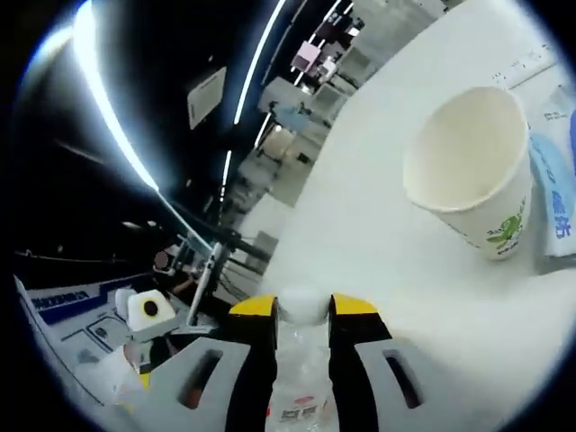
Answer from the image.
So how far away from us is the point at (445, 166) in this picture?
6.7 cm

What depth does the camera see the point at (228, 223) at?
501.4 cm

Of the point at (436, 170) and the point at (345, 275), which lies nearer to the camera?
the point at (436, 170)

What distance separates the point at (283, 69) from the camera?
442.1 cm

